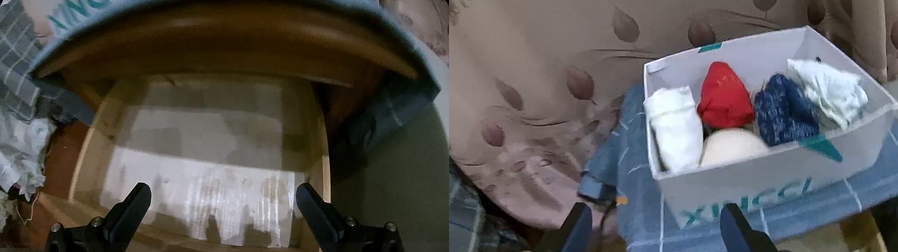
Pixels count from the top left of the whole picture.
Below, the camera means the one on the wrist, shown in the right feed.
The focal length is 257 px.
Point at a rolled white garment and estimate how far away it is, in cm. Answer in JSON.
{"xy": [674, 126], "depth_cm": 26.3}
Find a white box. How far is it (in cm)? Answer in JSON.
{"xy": [766, 179], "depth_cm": 24.3}
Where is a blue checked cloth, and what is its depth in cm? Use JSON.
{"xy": [792, 221], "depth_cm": 25.9}
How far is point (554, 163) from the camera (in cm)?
62.4
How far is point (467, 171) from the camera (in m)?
0.55
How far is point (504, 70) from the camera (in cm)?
44.3
